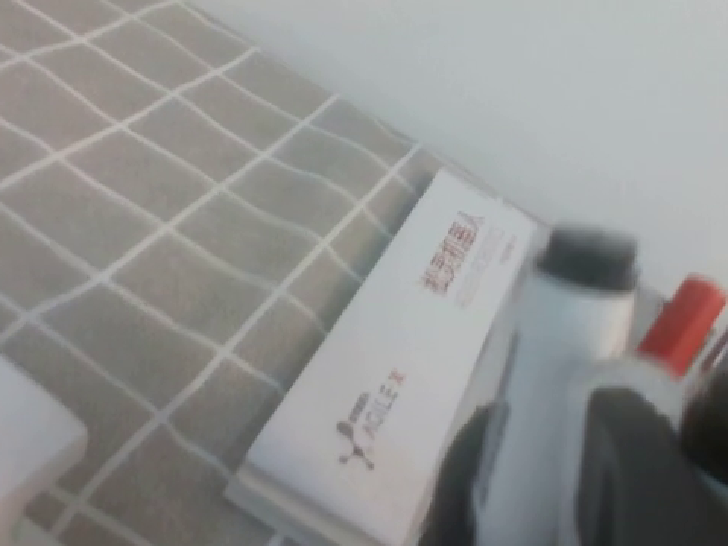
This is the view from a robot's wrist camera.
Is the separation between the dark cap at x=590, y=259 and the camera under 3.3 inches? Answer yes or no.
No.
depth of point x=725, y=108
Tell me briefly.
Roughly 16.5 inches from the viewpoint.
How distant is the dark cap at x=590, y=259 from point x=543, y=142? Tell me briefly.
About 13.2 inches, straight-line.
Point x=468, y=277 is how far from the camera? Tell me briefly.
Estimated at 15.1 inches.
